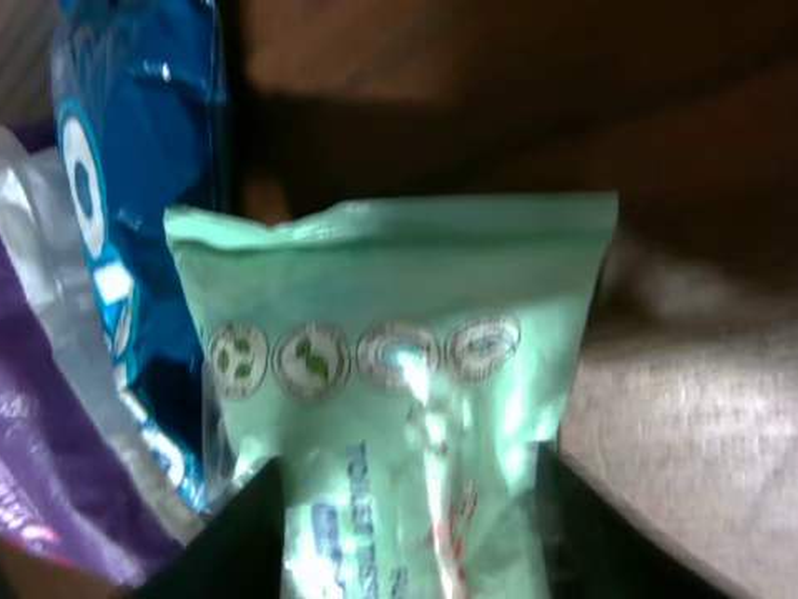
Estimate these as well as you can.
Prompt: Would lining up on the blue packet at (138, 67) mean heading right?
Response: no

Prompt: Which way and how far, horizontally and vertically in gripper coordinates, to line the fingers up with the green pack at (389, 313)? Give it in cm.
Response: Aligning the claw with the green pack at (389, 313) in the tool frame takes 0.1 cm to the left and 3.2 cm up.

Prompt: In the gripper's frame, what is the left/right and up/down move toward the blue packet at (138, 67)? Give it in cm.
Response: Move the gripper 4.9 cm to the left and 6.8 cm up.

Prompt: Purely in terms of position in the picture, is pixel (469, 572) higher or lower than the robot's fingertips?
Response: Pixel (469, 572) is lower in the picture.

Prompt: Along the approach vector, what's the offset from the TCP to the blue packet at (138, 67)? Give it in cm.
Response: 4.0 cm from the fingertips.

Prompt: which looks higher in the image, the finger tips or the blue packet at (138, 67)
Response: The blue packet at (138, 67) is higher in the image.

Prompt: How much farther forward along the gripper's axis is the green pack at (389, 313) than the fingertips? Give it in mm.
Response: Close to 7 mm.

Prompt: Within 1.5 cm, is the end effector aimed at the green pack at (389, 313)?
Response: no

